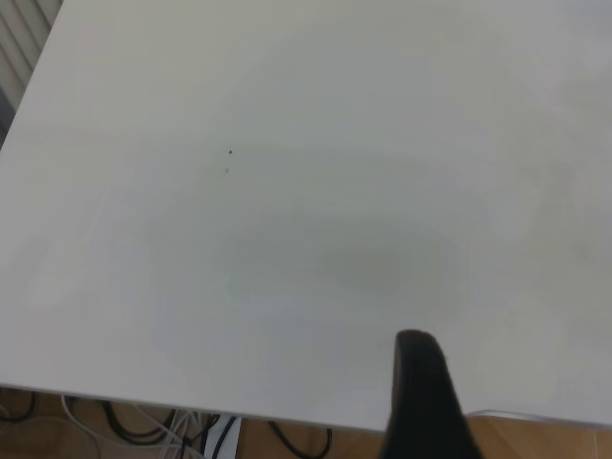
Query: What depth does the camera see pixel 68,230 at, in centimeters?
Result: 53.8 cm
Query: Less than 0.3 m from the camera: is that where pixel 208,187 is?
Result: no
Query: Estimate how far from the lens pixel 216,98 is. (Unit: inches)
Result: 23.4 in
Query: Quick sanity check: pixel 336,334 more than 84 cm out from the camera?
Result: no
